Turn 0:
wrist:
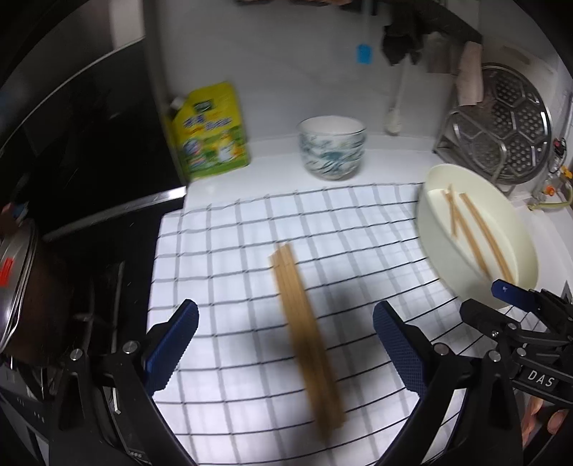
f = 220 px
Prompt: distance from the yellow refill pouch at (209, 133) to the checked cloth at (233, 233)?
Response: 21 centimeters.

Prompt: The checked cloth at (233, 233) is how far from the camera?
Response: 31 centimeters.

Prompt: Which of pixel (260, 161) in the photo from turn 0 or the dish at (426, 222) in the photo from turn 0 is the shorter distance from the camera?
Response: The dish at (426, 222) in the photo from turn 0.

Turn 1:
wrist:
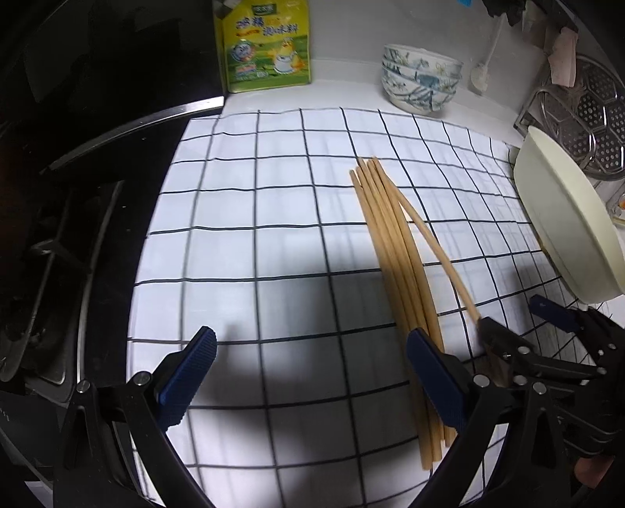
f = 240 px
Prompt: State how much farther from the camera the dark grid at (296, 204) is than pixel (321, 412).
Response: 6 centimeters.

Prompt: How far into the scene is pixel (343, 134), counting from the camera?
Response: 22 centimeters.

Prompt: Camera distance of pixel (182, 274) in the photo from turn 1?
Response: 14 centimeters.

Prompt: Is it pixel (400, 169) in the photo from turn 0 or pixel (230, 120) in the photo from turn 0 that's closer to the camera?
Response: Pixel (230, 120) in the photo from turn 0.

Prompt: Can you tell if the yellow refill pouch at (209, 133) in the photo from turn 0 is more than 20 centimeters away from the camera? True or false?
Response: True.

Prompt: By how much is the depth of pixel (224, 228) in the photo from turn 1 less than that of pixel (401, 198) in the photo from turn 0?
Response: 20 centimeters.

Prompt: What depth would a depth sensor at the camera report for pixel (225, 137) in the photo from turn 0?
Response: 38 centimeters.

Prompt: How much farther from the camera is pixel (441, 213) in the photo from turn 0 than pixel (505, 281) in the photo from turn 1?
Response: 16 centimeters.

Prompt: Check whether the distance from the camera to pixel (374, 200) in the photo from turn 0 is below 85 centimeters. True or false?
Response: True.

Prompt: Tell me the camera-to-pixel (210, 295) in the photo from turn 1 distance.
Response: 14 centimeters.

